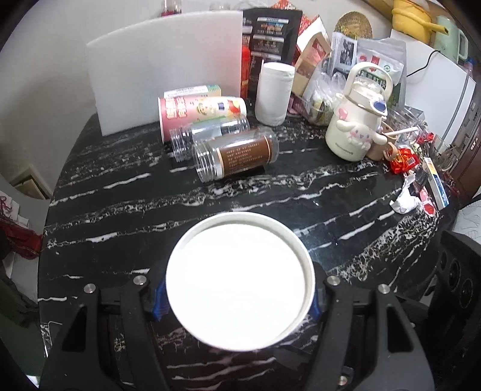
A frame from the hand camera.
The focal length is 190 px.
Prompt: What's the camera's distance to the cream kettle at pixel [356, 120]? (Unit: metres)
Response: 0.252 m

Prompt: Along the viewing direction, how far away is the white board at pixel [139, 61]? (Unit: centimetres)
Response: 27.9 cm

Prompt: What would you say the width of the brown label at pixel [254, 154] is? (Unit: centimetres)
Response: 3.6 cm

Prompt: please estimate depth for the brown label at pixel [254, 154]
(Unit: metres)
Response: 0.255 m

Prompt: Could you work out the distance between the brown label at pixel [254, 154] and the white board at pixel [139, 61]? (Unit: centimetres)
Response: 32.6 cm

